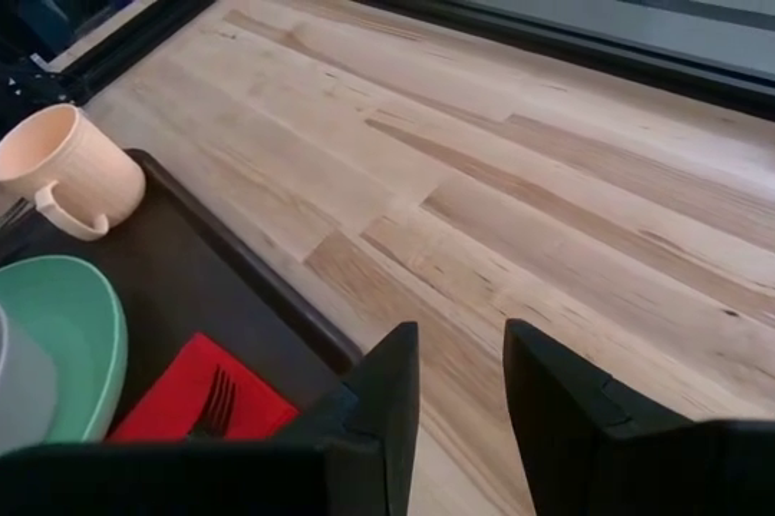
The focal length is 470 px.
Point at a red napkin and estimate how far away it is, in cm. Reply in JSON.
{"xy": [162, 416], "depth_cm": 30.9}
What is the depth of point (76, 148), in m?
0.378
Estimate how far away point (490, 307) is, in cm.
29.5
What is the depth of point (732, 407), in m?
0.230
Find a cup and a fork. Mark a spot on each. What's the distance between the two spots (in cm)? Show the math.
Cup: at (56, 162), depth ≈ 36.7 cm
Fork: at (213, 422), depth ≈ 29.6 cm
Offset in the image plane ≈ 24.0 cm
Depth offset = 36.7 − 29.6 = 7.1 cm
Total distance = √(offset in the image plane² + depth offset²) = √(24.0² + 7.1²) = 25.0 cm
